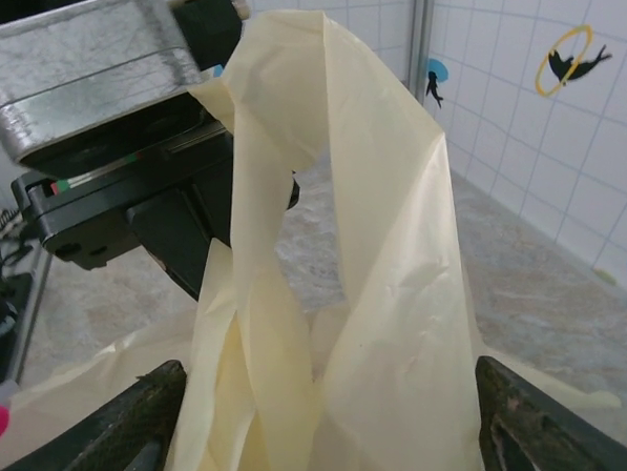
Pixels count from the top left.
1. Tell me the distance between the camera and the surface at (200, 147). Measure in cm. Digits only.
14.7
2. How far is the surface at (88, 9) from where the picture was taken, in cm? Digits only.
7.9
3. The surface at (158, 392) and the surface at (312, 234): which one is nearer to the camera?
surface at (158, 392)
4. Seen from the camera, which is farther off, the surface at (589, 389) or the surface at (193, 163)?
surface at (589, 389)
